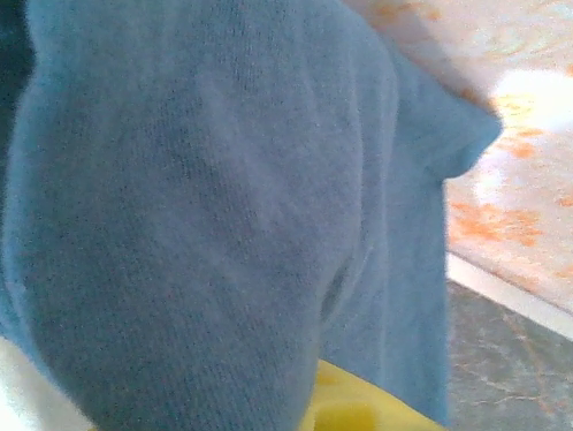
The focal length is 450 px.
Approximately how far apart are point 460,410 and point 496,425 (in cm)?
2.9

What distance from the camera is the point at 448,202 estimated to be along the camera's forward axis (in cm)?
27.8

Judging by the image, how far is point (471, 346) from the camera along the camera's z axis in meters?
0.302

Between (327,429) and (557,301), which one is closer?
(327,429)

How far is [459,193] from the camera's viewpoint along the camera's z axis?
0.873 feet

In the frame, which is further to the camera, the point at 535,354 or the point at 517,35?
the point at 535,354

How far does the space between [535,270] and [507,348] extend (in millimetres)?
56

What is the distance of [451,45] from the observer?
6.99 inches

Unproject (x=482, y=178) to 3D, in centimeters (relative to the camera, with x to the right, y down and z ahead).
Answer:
(10.3, -2.0, 24.7)

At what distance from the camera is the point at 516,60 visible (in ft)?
0.574

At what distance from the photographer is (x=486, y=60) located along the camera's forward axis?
0.179 meters

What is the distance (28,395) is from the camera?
0.167 meters

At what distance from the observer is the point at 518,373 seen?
31.1cm

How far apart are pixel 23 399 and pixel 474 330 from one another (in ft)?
0.870

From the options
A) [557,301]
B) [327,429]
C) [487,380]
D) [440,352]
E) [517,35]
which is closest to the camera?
[327,429]

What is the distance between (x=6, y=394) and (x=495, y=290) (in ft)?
0.970

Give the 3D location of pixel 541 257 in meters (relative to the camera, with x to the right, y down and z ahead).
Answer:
(0.163, 0.027, 0.302)

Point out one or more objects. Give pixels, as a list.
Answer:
- navy t-shirt (190,169)
